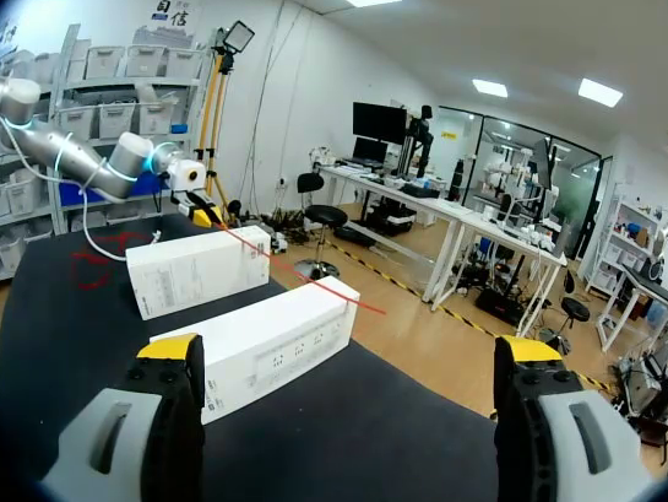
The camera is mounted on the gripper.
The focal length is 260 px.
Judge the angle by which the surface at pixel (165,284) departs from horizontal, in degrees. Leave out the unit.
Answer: 89
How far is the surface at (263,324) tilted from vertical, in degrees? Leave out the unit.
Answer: 90
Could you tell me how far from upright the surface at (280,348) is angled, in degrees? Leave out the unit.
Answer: 1
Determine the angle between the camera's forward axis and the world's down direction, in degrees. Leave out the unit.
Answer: 64
